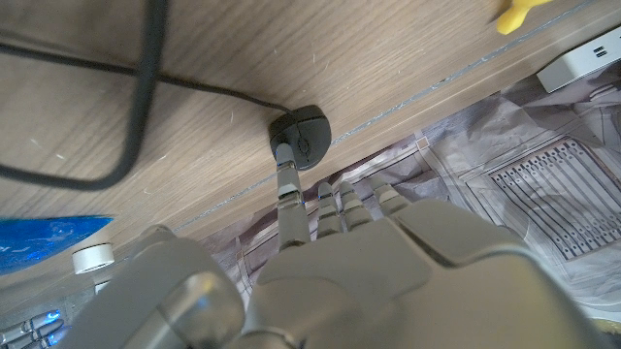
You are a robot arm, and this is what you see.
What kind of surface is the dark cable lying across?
The dark cable is lying on a wood-grain surface.
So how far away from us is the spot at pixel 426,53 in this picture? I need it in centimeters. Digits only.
18.5
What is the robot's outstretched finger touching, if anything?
A black computer mouse
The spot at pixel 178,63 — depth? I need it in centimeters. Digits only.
10.1
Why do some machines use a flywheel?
A flywheel stores energy as it spins, which helps keep the machine running smoothly.
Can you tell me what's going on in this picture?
A grey robotic hand reaches over the edge of a wood-grain surface with a finger at a black wired mouse, with cables, a shiny blue item, a small white roll and part of a yellow object also in view.
